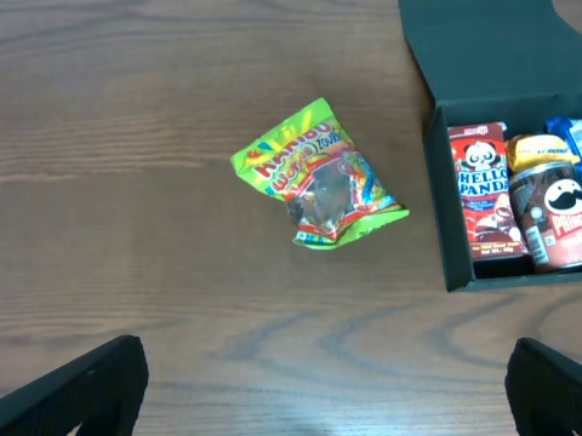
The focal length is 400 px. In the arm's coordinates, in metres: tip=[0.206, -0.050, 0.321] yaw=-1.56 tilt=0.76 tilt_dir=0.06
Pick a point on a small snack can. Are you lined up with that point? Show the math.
Small snack can: at (564, 236)
Spot straight below the gripper: (333, 344)
Error right in the image: about 0.214 m
Error up in the image: about 0.097 m
Image right, in the arm's axes = (cos(yaw), sin(yaw)) = (cos(-1.56), sin(-1.56)) = (0.011, -1.000)
Image up, in the arm's axes = (-sin(yaw), cos(yaw)) = (1.000, 0.011)
Move = error right * image right + error up * image up = 0.214 * (0.011, -1.000) + 0.097 * (1.000, 0.011) = (0.099, -0.213) m
New position = tip + move = (0.206, -0.050) + (0.099, -0.213) = (0.305, -0.263) m
Length of the move = sqrt(0.099^2 + (-0.213)^2) = 0.235 m
Lined up (within 0.02 m)? 0.235 >= 0.02, so no
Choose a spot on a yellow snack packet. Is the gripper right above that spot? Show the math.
Yellow snack packet: at (534, 150)
Spot straight below the gripper: (333, 344)
Error right in the image: about 0.204 m
Error up in the image: about 0.190 m
Image right, in the arm's axes = (cos(yaw), sin(yaw)) = (cos(-1.56), sin(-1.56)) = (0.011, -1.000)
Image up, in the arm's axes = (-sin(yaw), cos(yaw)) = (1.000, 0.011)
Move = error right * image right + error up * image up = 0.204 * (0.011, -1.000) + 0.190 * (1.000, 0.011) = (0.192, -0.202) m
New position = tip + move = (0.206, -0.050) + (0.192, -0.202) = (0.398, -0.252) m
Length of the move = sqrt(0.192^2 + (-0.202)^2) = 0.279 m
Lined up (within 0.02 m)? 0.279 >= 0.02, so no
